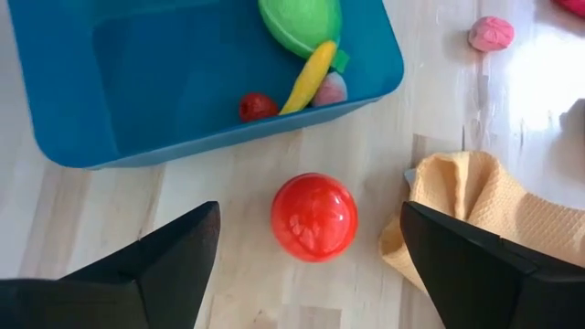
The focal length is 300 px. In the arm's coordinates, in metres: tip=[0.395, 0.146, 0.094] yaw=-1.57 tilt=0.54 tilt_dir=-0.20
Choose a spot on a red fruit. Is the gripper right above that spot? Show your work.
Red fruit: pixel (313, 217)
Where the gripper would land: (294, 215)
Gap right in the picture ≈ 0.011 m
Gap up in the picture ≈ -0.001 m
Picture right, in the arm's axes = (cos(yaw), sin(yaw)) = (cos(-1.57), sin(-1.57)) = (0.001, -1.000)
Picture up, in the arm's axes = (-sin(yaw), cos(yaw)) = (1.000, 0.001)
Move = gap right · picture right + gap up · picture up = 0.011 · (0.001, -1.000) + (-0.001) · (1.000, 0.001) = (-0.001, -0.011) m
New position = tip + move = (0.395, 0.146) + (-0.001, -0.011) = (0.394, 0.135) m
Length of the move = √((-0.001)² + (-0.011)²) = 0.011 m
Lined up (within 0.02 m)? 0.011 < 0.02, so yes
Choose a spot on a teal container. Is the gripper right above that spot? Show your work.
Teal container: pixel (137, 82)
Where the gripper would land: (294, 215)
Gap right in the picture ≈ -0.106 m
Gap up in the picture ≈ 0.089 m
Picture right, in the arm's axes = (cos(yaw), sin(yaw)) = (cos(-1.57), sin(-1.57)) = (0.001, -1.000)
Picture up, in the arm's axes = (-sin(yaw), cos(yaw)) = (1.000, 0.001)
Move = gap right · picture right + gap up · picture up = -0.106 · (0.001, -1.000) + 0.089 · (1.000, 0.001) = (0.089, 0.106) m
New position = tip + move = (0.395, 0.146) + (0.089, 0.106) = (0.484, 0.252) m
Length of the move = √(0.089² + 0.106²) = 0.138 m
Lined up (within 0.02 m)? 0.138 ≥ 0.02, so no
